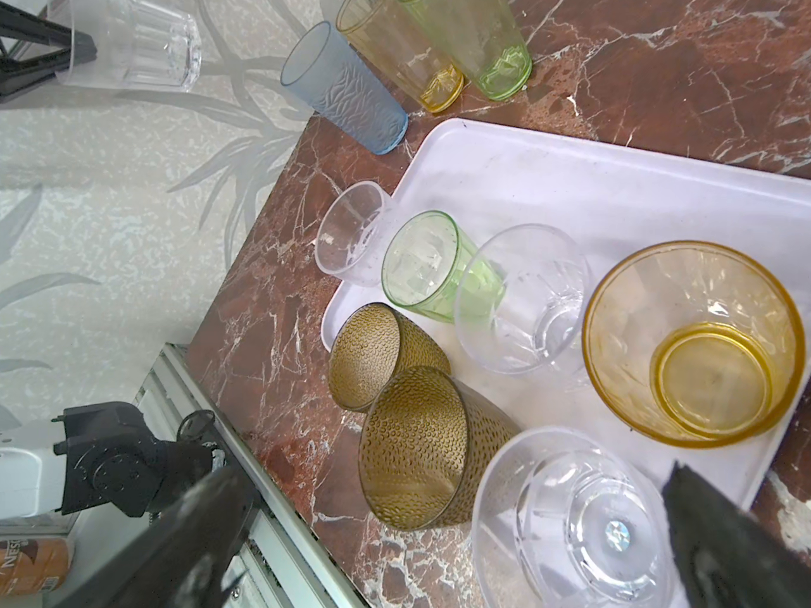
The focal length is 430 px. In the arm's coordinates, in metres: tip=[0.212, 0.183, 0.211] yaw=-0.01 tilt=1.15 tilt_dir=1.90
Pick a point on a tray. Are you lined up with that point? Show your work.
Tray: pixel (499, 176)
Going straight down, the gripper lands at: (670, 521)
Offset right in the image ≈ -0.086 m
Offset up in the image ≈ 0.268 m
Image right, in the arm's axes = (cos(yaw), sin(yaw)) = (cos(-0.01), sin(-0.01)) = (1.000, -0.010)
Image up, in the arm's axes = (-sin(yaw), cos(yaw)) = (0.010, 1.000)
Move = offset right * image right + offset up * image up = -0.086 * (1.000, -0.010) + 0.268 * (0.010, 1.000) = (-0.083, 0.269) m
Goal = tip + move = (0.212, 0.183) + (-0.083, 0.269) = (0.129, 0.452) m
Distance to move = sqrt((-0.083)^2 + 0.269^2) = 0.282 m
Lined up (within 0.02 m)? 0.282 >= 0.02, so no
